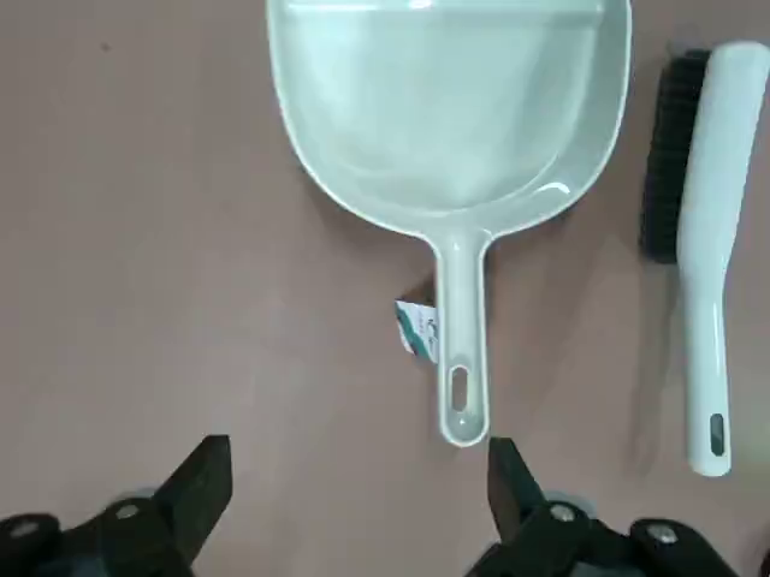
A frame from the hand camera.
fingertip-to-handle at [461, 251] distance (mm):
169
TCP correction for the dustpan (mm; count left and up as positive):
-54, +152
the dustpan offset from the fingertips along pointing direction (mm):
199
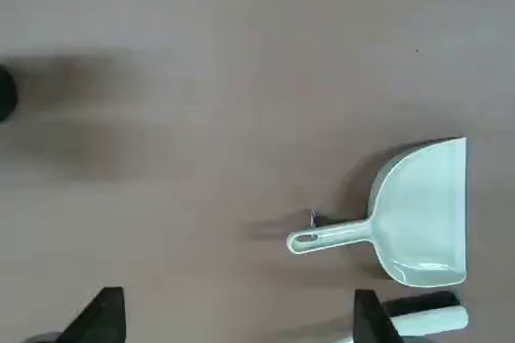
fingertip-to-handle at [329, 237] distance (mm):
448
